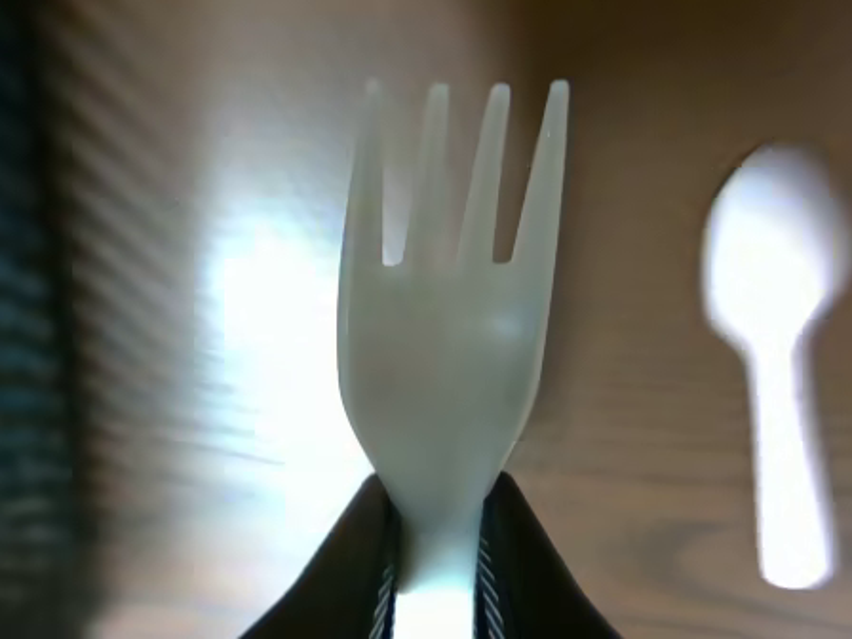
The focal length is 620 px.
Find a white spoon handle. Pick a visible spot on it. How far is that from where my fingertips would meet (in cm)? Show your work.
Where the fingertips would meet: at (430, 520), depth ≈ 9.5 cm
White spoon handle: at (790, 474), depth ≈ 20.0 cm
Forward = object depth − fingertip depth = 20.0 − 9.5 = 10.5 cm
Right of the fingertips ≈ 11.7 cm
Down from the fingertips ≈ 2.4 cm
Distance = √(forward² + right² + down²) = √(10.5² + 11.7² + 2.4²) = 15.9 cm
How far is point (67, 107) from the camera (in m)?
0.148
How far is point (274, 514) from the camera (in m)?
0.210
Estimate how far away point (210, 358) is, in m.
0.181
